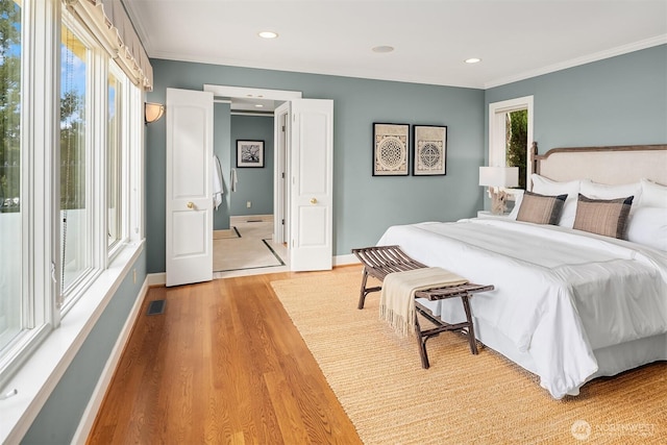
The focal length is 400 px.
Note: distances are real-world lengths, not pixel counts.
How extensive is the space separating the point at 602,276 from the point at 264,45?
351 centimetres

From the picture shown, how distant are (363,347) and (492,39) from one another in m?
3.09

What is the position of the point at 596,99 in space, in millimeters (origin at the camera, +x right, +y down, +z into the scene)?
(2829, -1322, 4273)

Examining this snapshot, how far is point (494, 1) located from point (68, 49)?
9.23ft

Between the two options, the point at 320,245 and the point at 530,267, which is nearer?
the point at 530,267

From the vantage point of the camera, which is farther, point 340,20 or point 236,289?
point 236,289

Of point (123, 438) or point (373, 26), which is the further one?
point (373, 26)

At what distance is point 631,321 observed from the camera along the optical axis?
7.66 ft

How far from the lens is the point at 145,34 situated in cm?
369

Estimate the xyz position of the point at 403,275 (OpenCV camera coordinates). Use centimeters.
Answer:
(50, 38, 284)

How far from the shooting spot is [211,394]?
224 cm

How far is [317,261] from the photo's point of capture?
4969 millimetres

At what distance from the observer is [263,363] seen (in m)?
2.62

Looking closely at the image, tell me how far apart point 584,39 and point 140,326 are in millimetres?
4732

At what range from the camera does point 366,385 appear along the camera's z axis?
2.35 metres

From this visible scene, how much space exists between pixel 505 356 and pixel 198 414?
6.34 ft

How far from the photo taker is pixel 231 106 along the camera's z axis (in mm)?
8594

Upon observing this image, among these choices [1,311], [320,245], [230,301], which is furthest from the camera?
[320,245]

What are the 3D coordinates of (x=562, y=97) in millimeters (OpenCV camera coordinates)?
(2670, -1460, 4641)

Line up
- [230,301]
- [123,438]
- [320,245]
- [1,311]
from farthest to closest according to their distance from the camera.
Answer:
[320,245] > [230,301] > [123,438] > [1,311]

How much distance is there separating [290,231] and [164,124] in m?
1.86

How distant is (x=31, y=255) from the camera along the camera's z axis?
1544 millimetres

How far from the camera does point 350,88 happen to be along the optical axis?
16.8 feet
